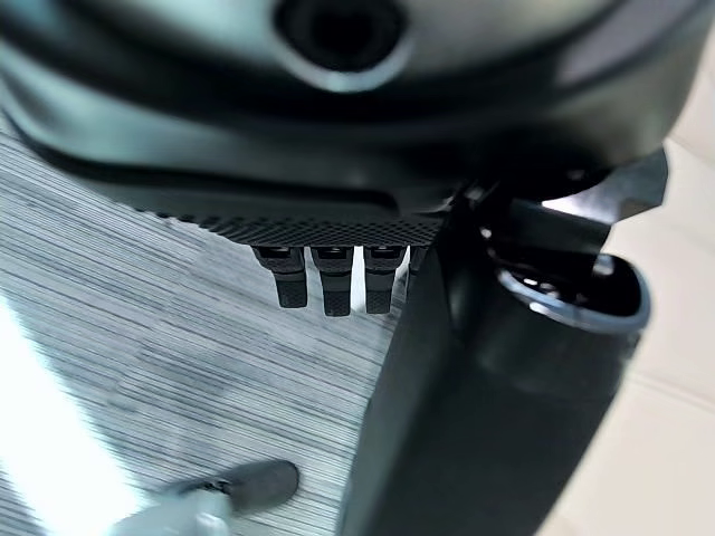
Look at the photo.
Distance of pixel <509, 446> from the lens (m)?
0.071
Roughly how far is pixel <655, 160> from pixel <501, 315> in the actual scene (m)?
0.043
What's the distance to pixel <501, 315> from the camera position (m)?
0.060
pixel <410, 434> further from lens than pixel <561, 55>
Yep.
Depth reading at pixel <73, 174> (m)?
0.061
